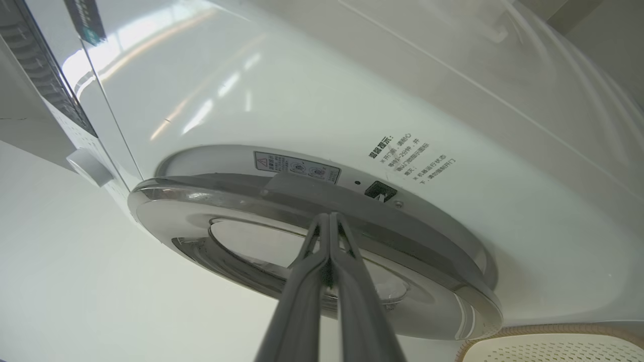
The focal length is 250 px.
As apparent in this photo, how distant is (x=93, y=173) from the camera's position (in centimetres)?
28.8

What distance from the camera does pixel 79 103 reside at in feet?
0.69

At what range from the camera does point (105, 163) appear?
28.5cm

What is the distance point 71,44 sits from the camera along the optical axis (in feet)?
0.52
